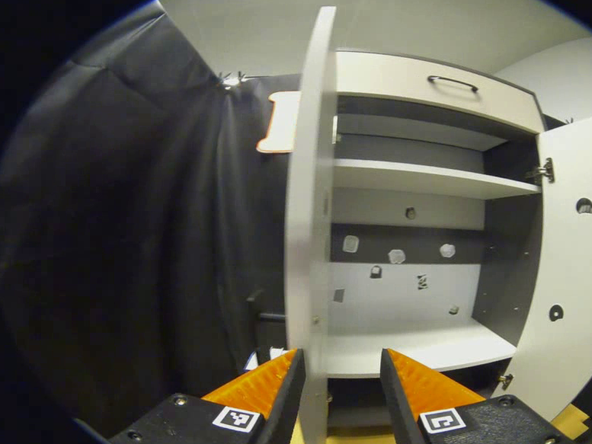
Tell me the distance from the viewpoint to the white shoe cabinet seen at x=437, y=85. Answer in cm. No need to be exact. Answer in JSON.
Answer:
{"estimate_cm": 35}
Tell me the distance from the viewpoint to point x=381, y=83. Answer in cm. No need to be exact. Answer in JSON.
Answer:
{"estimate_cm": 37}
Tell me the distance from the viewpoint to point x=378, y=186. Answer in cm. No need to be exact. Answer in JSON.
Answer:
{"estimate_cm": 58}
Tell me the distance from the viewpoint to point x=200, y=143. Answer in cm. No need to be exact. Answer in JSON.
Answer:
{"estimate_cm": 80}
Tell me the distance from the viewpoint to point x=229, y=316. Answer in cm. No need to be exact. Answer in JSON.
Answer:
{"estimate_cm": 88}
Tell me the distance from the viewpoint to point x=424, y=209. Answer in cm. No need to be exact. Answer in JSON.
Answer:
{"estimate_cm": 64}
